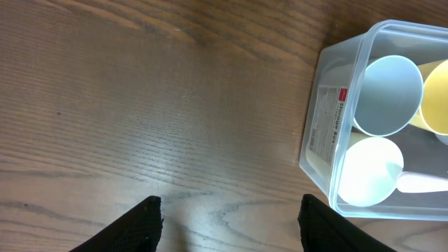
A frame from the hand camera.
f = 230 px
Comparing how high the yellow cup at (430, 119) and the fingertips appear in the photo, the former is higher.
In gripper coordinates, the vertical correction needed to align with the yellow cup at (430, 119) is 22 millimetres down.
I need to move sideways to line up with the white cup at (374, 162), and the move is 149 millimetres to the right.
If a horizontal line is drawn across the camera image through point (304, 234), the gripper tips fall above it.
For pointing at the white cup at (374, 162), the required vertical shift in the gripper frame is down.
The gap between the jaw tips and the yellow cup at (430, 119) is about 250 millimetres.
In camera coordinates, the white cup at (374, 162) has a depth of 225 millimetres.
